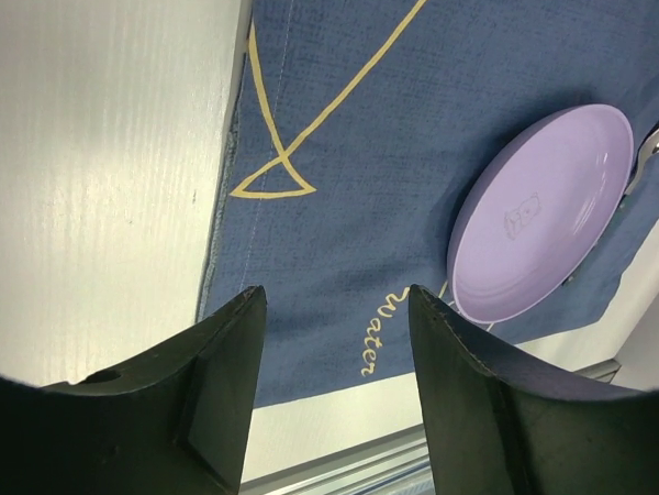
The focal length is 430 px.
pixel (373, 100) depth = 0.242 meters
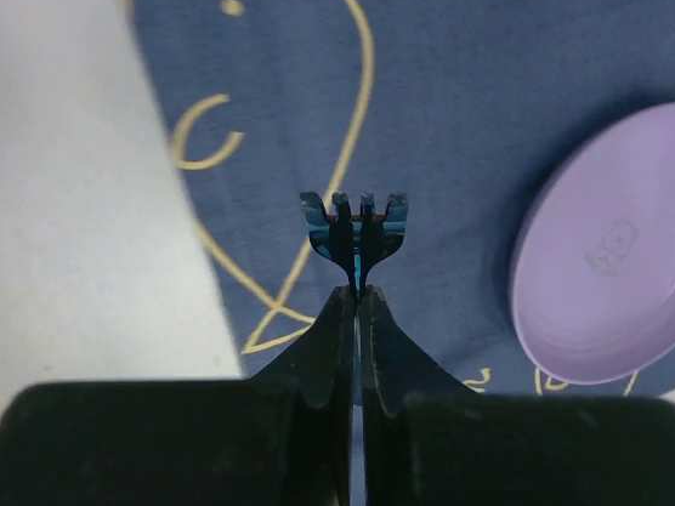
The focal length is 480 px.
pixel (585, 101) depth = 0.270 meters
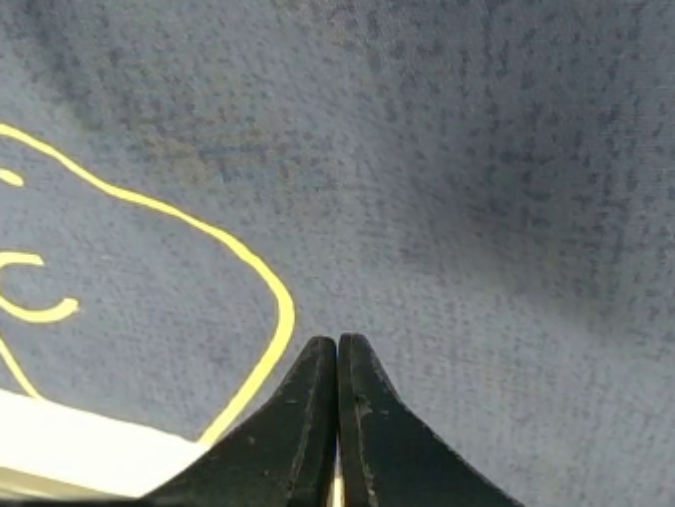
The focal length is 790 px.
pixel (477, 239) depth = 0.139 meters
